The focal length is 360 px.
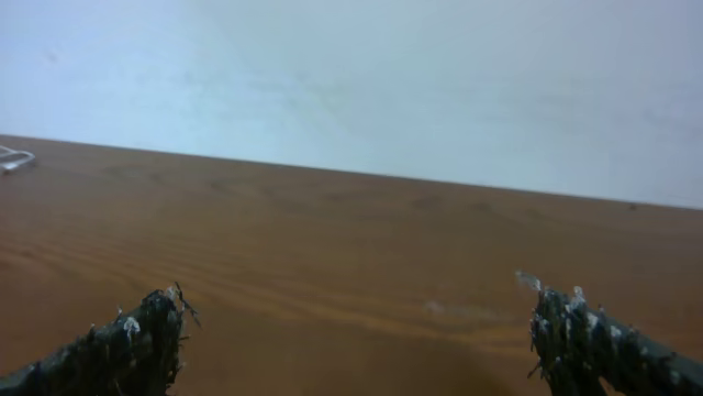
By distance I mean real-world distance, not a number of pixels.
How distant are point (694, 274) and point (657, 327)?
13.4cm

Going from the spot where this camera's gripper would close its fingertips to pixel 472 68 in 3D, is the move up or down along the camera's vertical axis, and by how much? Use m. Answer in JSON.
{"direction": "up", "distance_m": 0.224}

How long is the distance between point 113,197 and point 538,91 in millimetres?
651

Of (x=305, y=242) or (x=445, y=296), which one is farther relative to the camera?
(x=305, y=242)

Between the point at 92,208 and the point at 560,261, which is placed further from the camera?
the point at 92,208

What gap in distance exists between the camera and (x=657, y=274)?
409 mm

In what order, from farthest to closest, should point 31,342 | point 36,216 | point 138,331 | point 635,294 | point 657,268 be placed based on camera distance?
point 36,216 > point 657,268 > point 635,294 > point 31,342 > point 138,331

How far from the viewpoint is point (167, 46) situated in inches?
23.80

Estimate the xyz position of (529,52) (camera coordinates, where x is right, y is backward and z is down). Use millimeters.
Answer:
(258, -503, -205)

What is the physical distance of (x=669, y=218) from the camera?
1.717 feet

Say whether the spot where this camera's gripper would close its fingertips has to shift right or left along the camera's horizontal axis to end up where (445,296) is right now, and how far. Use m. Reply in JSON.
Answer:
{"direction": "right", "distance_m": 0.101}

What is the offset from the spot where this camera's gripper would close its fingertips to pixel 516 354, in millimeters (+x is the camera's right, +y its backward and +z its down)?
(146, -212, 102)

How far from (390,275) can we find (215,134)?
440 mm

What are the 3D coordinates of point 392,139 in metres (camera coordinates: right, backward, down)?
(0.074, -0.595, -0.095)

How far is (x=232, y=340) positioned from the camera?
1.018 ft

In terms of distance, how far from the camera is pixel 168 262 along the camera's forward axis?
40.2cm

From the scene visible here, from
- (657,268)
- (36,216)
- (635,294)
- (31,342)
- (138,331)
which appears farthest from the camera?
(36,216)

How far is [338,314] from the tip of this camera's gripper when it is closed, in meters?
0.259

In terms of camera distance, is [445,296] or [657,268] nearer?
[445,296]

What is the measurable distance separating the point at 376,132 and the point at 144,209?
1.212 feet

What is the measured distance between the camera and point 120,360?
72 millimetres

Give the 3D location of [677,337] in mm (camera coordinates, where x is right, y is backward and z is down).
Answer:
(305, -328, 130)

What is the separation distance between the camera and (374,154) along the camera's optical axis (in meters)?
0.613

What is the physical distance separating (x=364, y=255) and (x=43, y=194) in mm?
495

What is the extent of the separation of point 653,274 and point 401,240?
0.955ft

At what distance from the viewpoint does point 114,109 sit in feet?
2.226

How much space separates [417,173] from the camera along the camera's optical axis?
2.004ft
